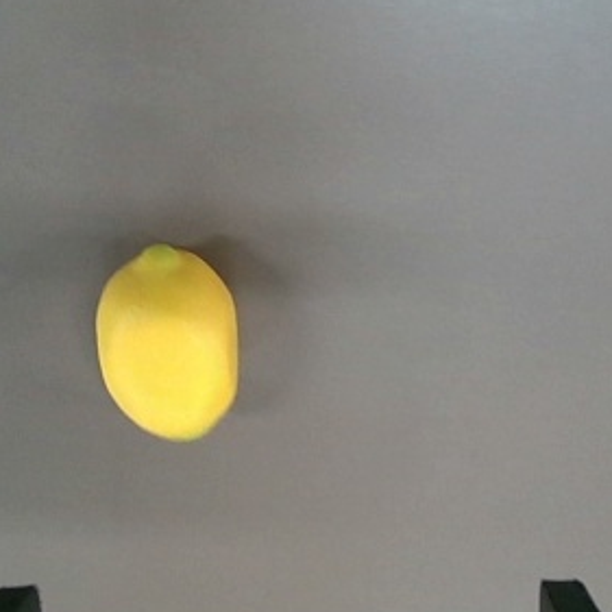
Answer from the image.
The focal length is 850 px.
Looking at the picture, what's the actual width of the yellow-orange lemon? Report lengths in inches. Something like 2.4 inches.
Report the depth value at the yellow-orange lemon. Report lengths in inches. Looks like 14.0 inches.
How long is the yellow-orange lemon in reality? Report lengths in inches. About 3.4 inches, I think.
